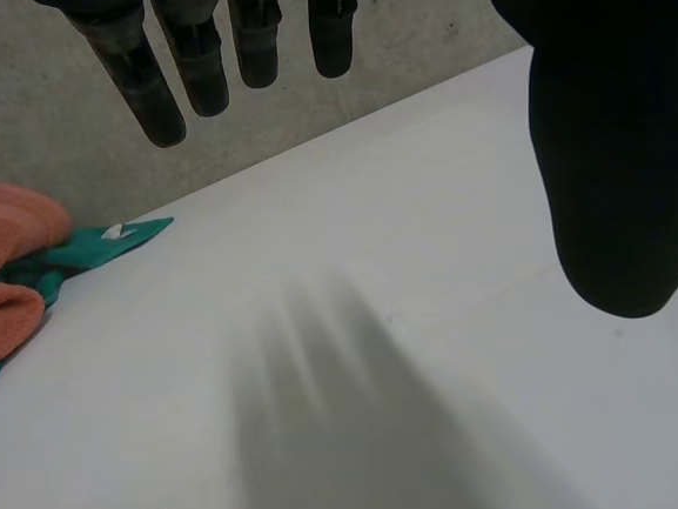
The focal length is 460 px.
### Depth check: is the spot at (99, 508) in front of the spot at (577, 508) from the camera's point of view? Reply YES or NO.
NO

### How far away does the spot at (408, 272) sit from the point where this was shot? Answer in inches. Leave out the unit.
11.5

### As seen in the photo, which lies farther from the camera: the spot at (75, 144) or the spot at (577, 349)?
spot at (75, 144)

